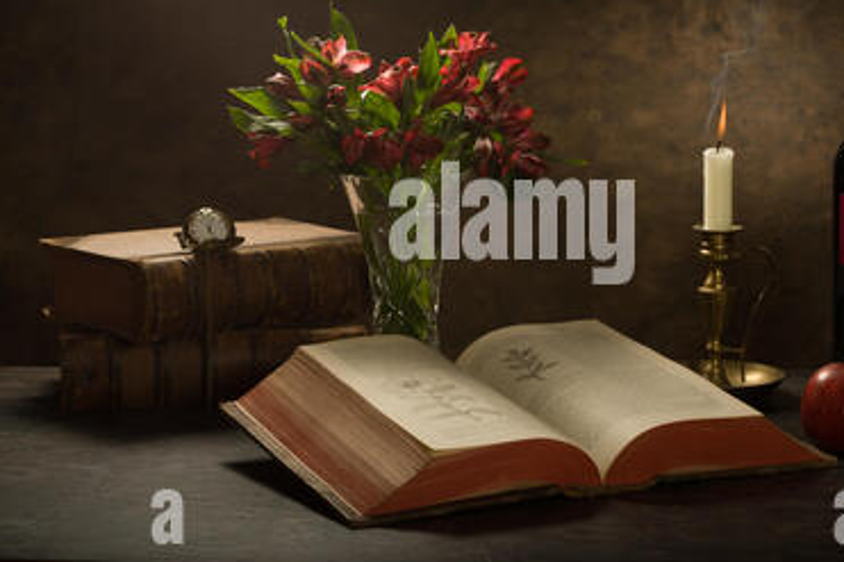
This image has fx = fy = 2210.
1. how big is the open book @ [501, 422] lengthwise
[centimeters]
I'd say 41 cm.
2. The brass candle holder, length end to end? [centimeters]
I'd put the brass candle holder at 13 cm.
3. If I'm looking through this camera, how far away is the bouquet of red flower @ [394, 137]? [centimeters]
I'd estimate 164 cm.
